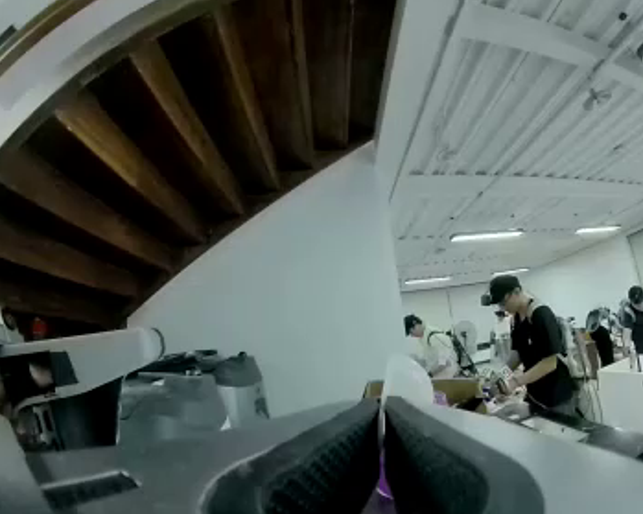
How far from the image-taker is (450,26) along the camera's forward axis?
95.0 cm

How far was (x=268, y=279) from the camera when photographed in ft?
5.922

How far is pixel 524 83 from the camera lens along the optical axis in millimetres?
1425

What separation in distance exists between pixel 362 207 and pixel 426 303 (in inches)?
142.25

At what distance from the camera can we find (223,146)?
1404mm

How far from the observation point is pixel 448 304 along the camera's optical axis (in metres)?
4.895

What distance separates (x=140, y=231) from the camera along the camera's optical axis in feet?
4.718

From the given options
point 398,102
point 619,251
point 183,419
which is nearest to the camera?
point 183,419

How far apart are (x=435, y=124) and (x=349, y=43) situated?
3.635ft

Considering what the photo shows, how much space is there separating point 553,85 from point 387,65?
1280 millimetres

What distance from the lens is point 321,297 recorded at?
1810 millimetres

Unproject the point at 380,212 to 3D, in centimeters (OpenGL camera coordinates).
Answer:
(41.7, 32.2, -195.9)

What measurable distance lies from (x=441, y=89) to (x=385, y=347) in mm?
1648

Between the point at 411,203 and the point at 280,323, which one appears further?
the point at 411,203

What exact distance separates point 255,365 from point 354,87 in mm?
1681

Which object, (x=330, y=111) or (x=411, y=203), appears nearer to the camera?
(x=330, y=111)

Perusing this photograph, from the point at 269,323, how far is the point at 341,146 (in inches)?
50.40

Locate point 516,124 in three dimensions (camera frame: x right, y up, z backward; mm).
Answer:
(1552, 1131, -1805)

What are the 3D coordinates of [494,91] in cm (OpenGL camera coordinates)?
(115.5, 119.6, -154.1)

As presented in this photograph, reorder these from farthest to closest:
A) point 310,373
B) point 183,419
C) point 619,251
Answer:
point 619,251 → point 310,373 → point 183,419

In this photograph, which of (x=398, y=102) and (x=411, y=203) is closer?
(x=398, y=102)

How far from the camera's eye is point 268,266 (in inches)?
71.56

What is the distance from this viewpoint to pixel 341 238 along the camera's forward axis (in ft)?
6.201
